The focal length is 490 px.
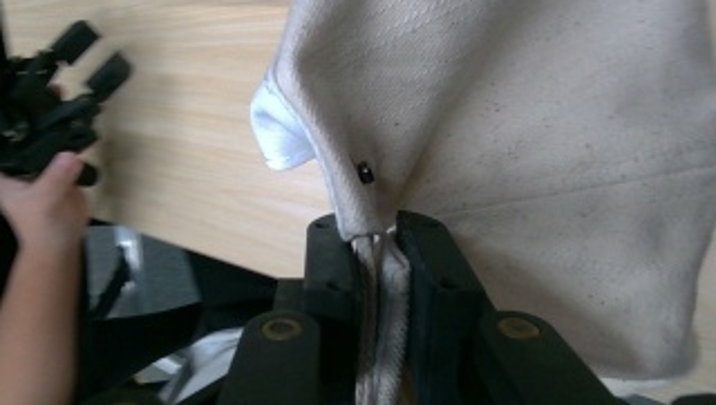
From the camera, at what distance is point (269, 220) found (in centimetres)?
39.9

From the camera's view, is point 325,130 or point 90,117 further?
point 90,117

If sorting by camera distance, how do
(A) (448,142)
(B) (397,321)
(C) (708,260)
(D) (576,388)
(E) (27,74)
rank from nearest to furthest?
(D) (576,388), (B) (397,321), (A) (448,142), (C) (708,260), (E) (27,74)

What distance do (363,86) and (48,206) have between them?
38.1 cm

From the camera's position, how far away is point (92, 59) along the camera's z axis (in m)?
0.451

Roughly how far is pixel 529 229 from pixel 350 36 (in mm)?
91

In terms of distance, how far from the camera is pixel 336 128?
108mm

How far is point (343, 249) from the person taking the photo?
97mm

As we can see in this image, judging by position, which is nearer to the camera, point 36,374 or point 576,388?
point 576,388

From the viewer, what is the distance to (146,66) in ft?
1.382

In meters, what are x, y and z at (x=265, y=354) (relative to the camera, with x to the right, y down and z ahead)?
(-0.013, 0.022, 0.067)

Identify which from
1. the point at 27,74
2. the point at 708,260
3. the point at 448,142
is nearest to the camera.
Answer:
the point at 448,142

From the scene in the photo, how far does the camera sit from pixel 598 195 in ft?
0.557

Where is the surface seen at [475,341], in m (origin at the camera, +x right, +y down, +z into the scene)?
(0.018, 0.022, 0.077)

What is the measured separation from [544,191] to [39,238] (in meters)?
0.425

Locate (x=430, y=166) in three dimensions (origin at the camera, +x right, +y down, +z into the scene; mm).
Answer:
(23, -11, 157)

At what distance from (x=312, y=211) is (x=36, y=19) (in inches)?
14.06

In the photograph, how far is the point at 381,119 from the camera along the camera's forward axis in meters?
0.131

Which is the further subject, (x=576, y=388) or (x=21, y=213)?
(x=21, y=213)

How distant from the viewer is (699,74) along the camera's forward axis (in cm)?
17.3

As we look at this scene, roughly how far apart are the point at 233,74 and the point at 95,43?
0.550 feet

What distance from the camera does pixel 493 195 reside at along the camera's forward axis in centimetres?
16.6

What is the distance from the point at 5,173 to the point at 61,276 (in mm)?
120
